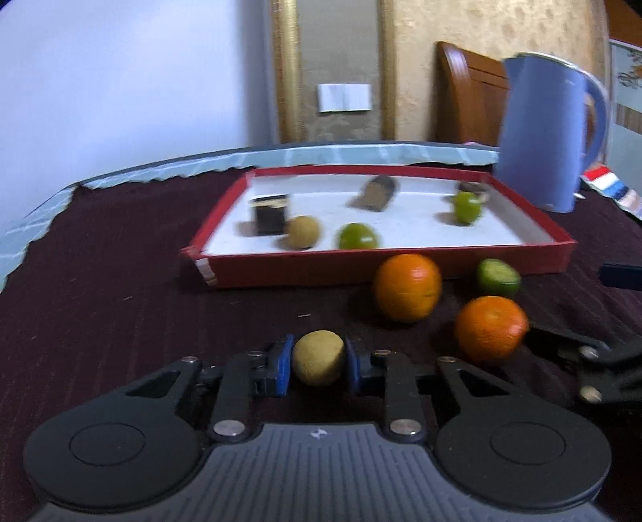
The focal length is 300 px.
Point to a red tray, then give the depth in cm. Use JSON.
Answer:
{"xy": [361, 273], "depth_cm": 21.1}

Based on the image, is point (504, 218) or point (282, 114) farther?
point (282, 114)

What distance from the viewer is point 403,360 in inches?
3.84

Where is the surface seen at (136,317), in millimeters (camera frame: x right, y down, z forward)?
(-136, 38, 195)

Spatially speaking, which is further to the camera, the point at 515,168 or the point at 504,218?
the point at 515,168

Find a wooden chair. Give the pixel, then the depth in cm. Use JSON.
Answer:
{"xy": [467, 92], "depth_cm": 88.8}

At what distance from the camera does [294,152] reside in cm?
55.3

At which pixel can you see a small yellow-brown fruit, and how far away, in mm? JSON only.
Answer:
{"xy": [317, 358], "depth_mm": 129}

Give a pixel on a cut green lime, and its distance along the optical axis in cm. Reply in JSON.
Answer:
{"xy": [497, 276], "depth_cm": 18.2}

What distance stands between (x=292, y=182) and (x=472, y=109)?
964 mm

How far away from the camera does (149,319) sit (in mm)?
194

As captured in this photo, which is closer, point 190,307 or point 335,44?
point 190,307

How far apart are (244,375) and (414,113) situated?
1.148 metres

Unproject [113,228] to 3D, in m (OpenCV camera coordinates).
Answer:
(-0.269, -0.051, 0.330)

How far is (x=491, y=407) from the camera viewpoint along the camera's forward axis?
61 mm

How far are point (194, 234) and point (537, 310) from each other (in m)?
0.323

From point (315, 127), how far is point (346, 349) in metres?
0.853

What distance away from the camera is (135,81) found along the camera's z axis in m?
0.655

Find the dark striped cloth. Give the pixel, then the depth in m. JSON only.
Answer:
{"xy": [100, 281], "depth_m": 0.234}

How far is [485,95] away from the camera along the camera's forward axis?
3.062 feet

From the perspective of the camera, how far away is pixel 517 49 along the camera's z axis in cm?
95.7

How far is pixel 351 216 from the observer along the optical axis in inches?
12.19
